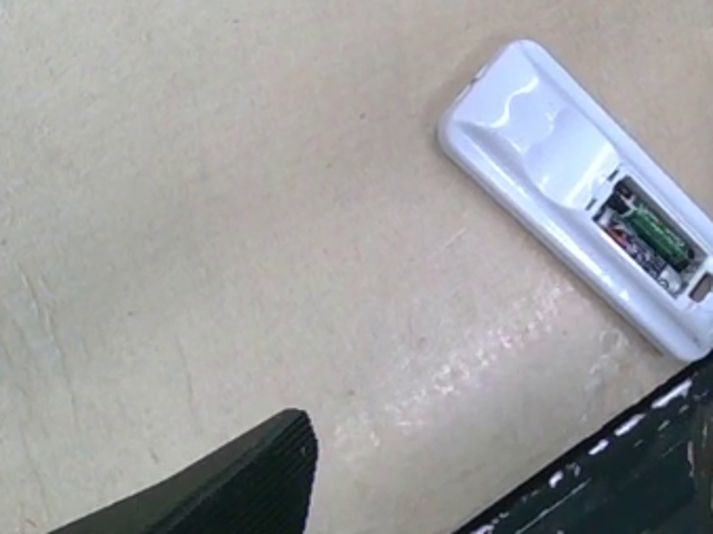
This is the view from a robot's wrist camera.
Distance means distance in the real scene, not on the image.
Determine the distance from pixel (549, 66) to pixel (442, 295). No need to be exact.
9 centimeters
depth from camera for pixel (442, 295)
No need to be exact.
31 centimeters
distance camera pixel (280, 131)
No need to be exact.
30 centimeters
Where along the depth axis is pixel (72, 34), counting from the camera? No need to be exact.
29 centimeters
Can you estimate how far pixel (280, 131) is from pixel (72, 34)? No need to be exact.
6 centimeters
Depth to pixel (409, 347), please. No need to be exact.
31 centimeters
